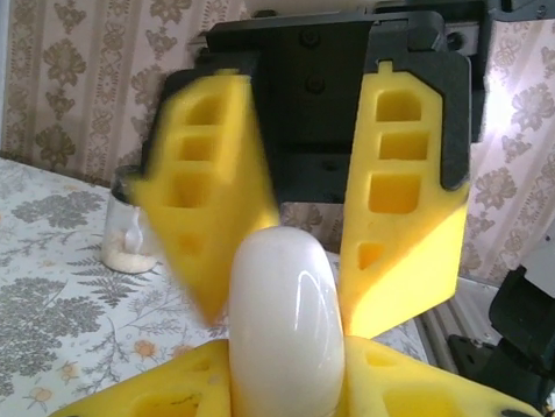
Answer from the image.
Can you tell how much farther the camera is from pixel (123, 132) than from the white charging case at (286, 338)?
654 millimeters
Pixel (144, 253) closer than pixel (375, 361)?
nope
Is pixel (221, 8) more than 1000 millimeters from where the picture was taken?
nope
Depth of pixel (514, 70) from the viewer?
652 millimeters
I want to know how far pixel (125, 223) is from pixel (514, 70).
580 millimeters
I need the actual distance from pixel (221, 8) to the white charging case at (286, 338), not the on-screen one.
660 millimeters
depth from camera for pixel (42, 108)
723 millimeters
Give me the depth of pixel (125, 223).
495 millimeters
